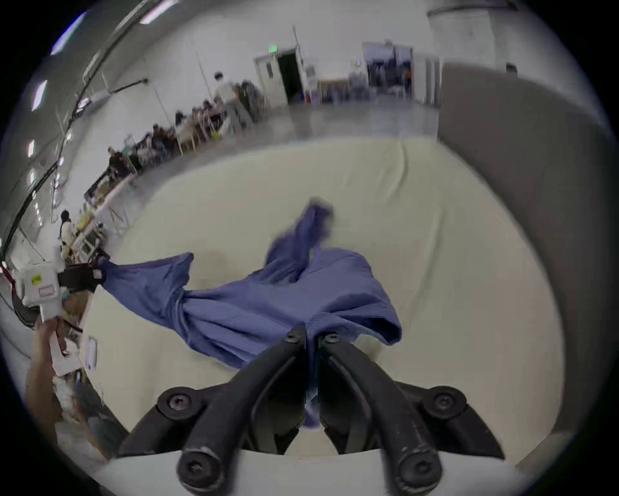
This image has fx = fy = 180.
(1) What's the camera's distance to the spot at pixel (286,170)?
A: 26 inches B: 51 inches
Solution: A
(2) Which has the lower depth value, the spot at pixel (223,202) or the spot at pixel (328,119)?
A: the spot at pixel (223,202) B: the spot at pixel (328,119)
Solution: A
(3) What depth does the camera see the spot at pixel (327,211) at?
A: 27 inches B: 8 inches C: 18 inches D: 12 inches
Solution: C
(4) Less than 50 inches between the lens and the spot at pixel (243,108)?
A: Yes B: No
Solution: B
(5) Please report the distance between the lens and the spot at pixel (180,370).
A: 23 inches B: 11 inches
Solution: B
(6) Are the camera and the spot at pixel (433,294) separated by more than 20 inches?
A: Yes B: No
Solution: B
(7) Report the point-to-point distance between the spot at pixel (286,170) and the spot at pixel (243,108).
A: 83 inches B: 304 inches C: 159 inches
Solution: C
